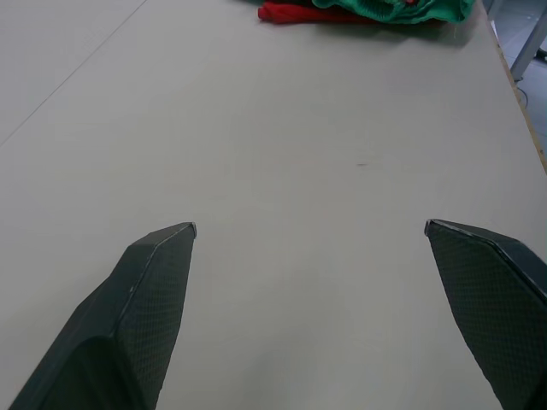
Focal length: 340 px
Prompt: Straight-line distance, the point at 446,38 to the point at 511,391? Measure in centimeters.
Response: ~34cm

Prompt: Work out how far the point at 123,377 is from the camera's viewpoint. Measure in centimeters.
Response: ~6cm

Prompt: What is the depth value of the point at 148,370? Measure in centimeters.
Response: ~6cm

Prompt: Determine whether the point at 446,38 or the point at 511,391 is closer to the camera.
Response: The point at 511,391

